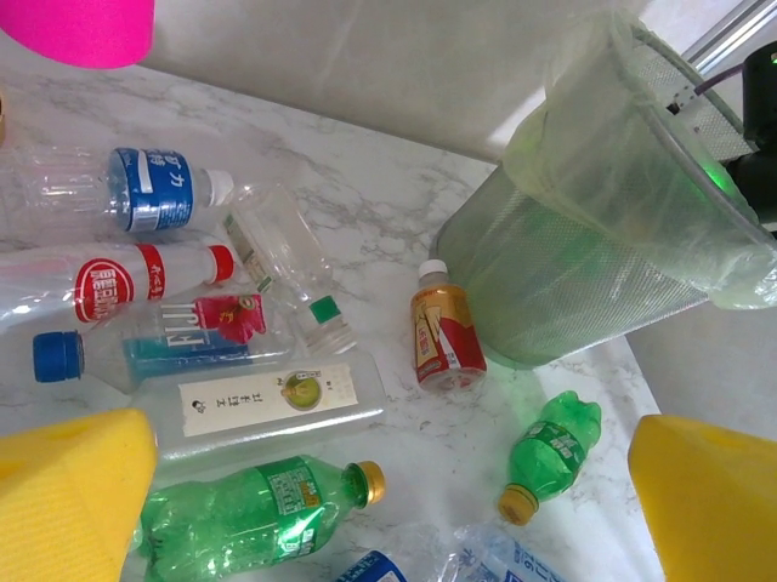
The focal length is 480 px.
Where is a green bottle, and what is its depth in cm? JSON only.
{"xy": [243, 515], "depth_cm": 27.9}
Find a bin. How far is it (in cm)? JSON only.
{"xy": [583, 243], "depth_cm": 39.3}
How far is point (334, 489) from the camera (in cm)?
31.5
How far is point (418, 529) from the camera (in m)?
0.39
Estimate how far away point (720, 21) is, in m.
0.65
